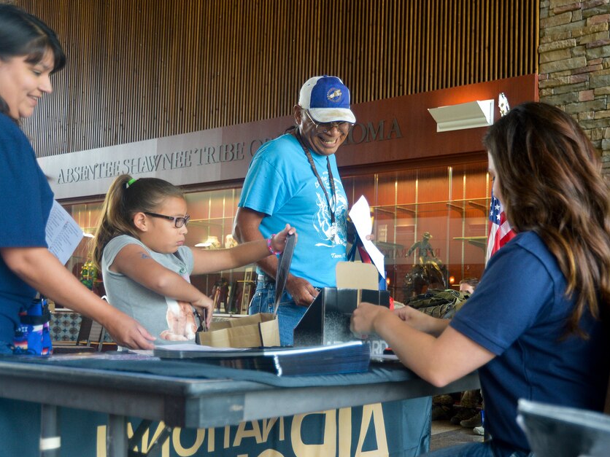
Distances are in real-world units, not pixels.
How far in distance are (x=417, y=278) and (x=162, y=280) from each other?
4820 millimetres

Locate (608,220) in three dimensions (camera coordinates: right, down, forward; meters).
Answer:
(0.63, -0.02, 1.42)

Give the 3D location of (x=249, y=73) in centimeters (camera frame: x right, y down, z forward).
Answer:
(-67, -188, 843)

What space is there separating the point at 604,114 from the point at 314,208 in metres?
3.96

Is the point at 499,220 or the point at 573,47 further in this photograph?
the point at 573,47

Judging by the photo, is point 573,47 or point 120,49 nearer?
point 573,47

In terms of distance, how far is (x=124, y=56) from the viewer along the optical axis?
990 cm

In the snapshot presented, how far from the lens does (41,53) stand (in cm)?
164

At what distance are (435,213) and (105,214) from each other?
463 centimetres

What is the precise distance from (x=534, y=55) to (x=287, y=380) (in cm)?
568

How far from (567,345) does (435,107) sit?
5.48m

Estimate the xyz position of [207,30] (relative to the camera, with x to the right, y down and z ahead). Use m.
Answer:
(-1.24, -2.54, 8.93)

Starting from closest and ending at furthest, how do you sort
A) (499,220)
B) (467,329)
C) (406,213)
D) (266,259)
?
(467,329)
(266,259)
(499,220)
(406,213)

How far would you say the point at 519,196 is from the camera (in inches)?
56.7

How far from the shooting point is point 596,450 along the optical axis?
516mm

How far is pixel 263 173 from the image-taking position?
2663 millimetres

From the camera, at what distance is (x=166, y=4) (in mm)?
9450

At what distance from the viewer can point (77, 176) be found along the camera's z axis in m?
10.3

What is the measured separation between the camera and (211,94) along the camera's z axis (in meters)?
8.82

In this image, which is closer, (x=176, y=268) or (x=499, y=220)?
(x=176, y=268)

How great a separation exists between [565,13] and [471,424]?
360cm

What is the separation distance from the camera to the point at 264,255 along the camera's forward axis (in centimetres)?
248

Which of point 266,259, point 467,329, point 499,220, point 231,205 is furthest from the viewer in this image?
point 231,205
